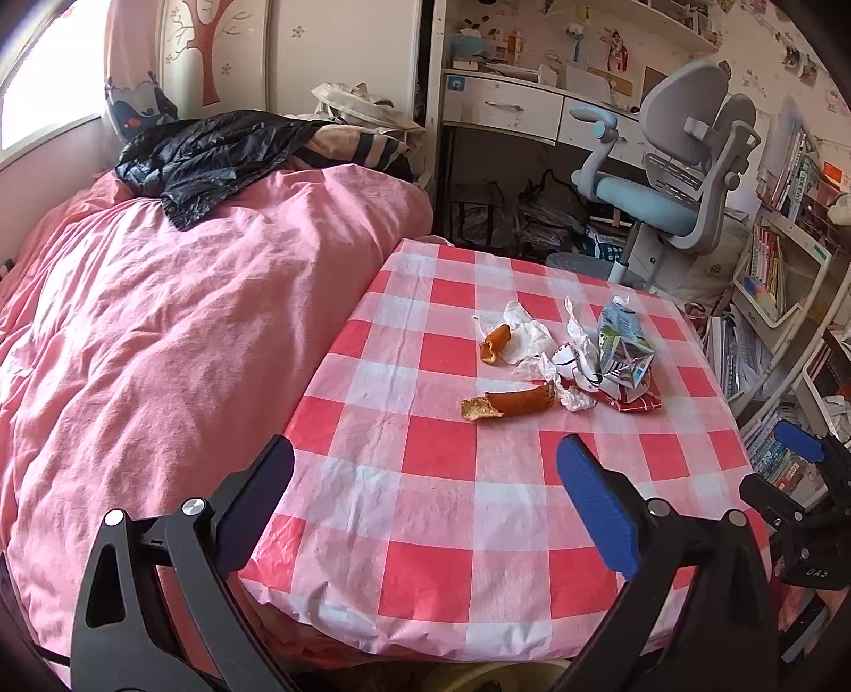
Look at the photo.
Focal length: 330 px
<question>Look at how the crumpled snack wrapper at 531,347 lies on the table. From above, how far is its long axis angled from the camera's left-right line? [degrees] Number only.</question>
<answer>69</answer>
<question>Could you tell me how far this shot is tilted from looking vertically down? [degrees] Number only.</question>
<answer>48</answer>
